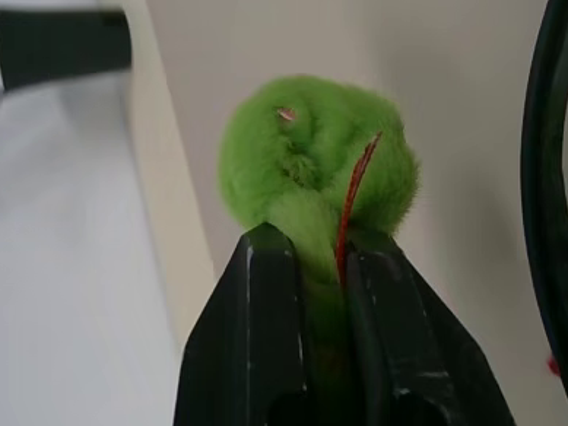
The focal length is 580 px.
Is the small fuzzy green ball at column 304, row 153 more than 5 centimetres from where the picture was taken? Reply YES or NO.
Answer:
YES
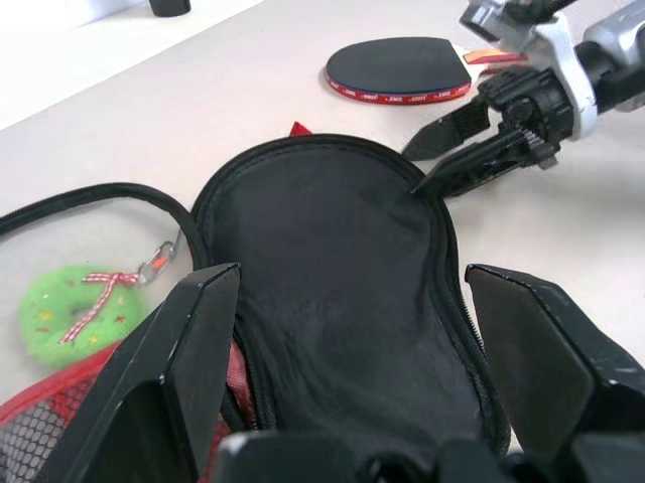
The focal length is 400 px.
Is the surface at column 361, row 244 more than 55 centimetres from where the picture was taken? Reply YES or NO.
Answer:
NO
